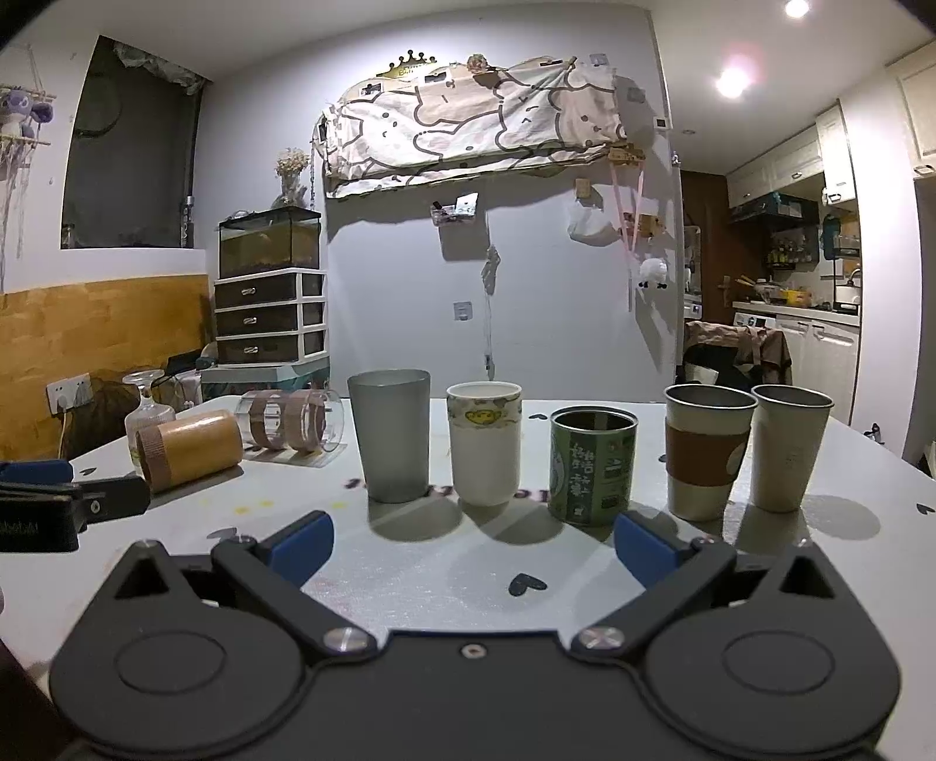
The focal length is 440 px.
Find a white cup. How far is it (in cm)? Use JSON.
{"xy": [485, 442], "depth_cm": 34.9}
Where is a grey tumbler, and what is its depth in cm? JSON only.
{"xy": [389, 436], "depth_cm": 36.9}
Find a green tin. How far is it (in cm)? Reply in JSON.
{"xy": [593, 473], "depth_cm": 32.2}
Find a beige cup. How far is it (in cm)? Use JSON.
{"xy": [787, 448], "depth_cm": 29.3}
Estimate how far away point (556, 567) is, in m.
0.28
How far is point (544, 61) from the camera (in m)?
1.04
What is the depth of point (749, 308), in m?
2.62
